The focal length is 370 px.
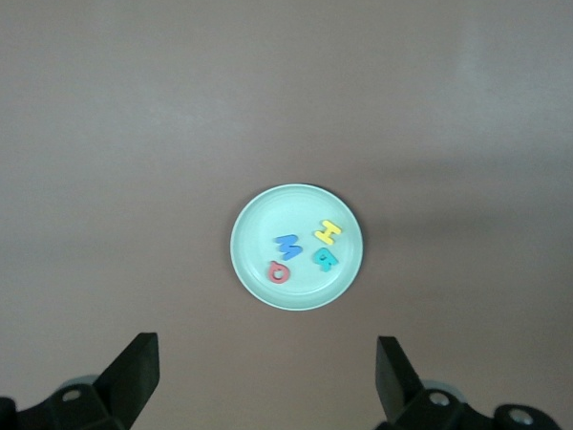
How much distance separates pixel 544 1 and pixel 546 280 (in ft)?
1.36

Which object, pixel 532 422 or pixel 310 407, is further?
pixel 310 407

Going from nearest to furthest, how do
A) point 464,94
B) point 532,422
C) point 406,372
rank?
point 532,422
point 406,372
point 464,94

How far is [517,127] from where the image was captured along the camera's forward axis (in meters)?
0.54

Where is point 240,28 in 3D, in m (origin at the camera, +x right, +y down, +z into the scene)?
(-0.066, -0.267, 0.527)

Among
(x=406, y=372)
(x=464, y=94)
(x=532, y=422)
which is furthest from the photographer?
(x=464, y=94)

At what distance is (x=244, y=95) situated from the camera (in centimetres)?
54.4

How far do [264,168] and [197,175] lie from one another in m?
0.10

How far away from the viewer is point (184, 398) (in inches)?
25.47

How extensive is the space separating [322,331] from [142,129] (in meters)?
0.43

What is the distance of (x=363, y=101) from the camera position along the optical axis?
54.1 cm

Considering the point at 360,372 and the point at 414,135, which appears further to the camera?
the point at 360,372

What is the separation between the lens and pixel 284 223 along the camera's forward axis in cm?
57.7

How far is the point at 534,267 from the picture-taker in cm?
58.2

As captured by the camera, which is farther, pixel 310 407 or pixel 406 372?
pixel 310 407

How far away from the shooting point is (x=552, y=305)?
23.37 inches

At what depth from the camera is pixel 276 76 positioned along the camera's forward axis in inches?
21.19

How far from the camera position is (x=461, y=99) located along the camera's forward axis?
537 mm

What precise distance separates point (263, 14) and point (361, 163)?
256 mm

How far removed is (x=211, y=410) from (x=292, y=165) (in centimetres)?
45.1

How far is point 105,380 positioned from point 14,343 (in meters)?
0.68

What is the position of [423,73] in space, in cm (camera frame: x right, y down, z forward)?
(19.9, -20.6, 53.1)

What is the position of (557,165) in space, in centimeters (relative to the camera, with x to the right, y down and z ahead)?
(41.0, -7.5, 55.0)
